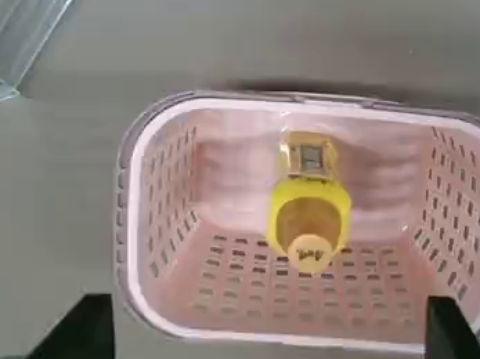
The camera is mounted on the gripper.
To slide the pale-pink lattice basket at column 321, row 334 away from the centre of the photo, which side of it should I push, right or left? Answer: Left
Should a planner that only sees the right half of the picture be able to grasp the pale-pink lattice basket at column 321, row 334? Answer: Yes
